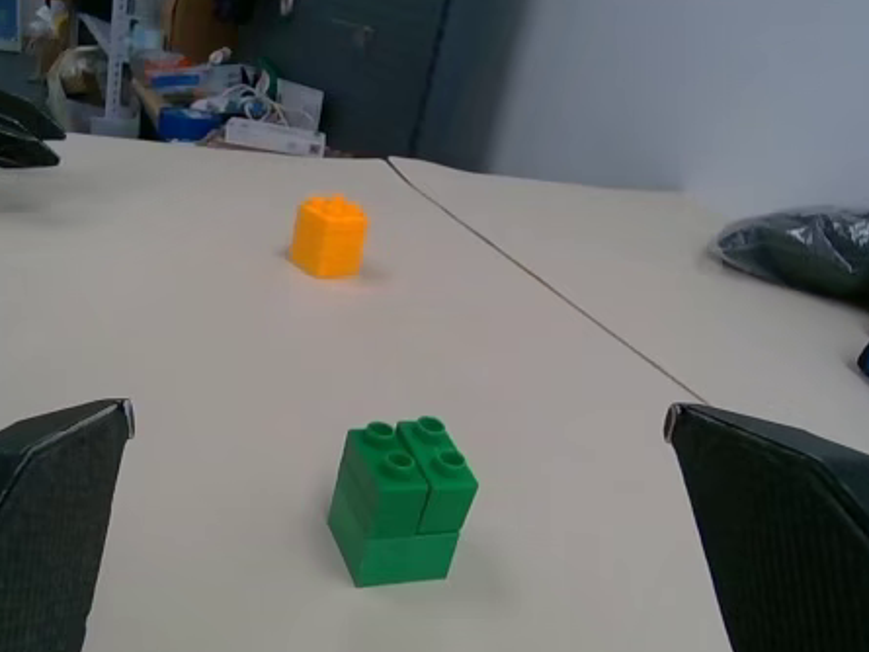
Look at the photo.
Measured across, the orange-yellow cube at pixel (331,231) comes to 40 millimetres.
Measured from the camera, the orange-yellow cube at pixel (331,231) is 436 millimetres away.
